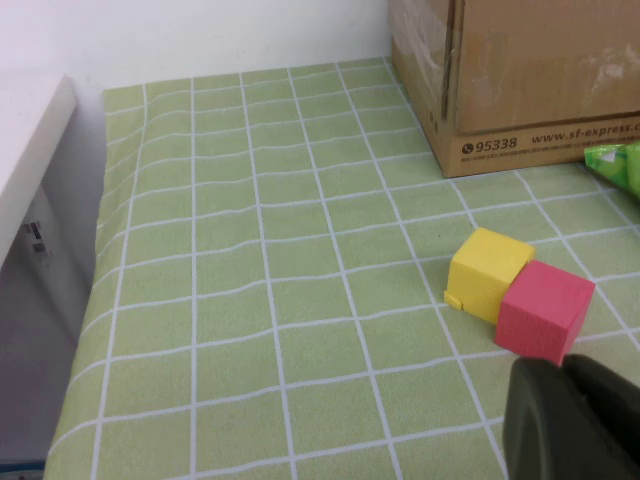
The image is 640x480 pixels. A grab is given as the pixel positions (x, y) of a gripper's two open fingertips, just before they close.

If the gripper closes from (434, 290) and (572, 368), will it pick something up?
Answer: Yes

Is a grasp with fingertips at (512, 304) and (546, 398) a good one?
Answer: No

